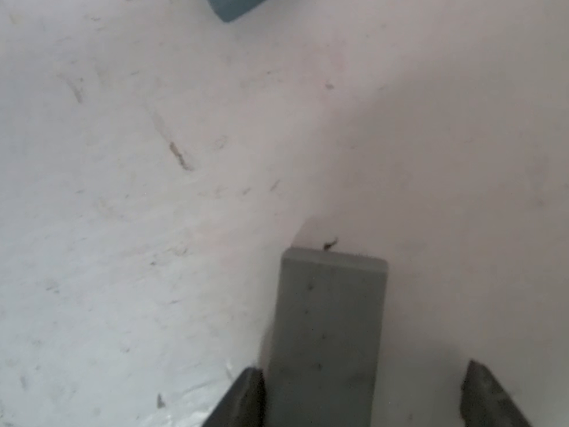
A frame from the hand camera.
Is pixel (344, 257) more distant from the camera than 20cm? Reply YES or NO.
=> NO
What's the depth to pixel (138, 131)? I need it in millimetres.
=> 105mm
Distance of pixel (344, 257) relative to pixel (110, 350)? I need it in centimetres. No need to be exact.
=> 6cm
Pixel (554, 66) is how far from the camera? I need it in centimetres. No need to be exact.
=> 8cm
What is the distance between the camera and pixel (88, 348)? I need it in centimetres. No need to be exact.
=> 11cm
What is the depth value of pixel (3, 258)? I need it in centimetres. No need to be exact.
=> 12cm
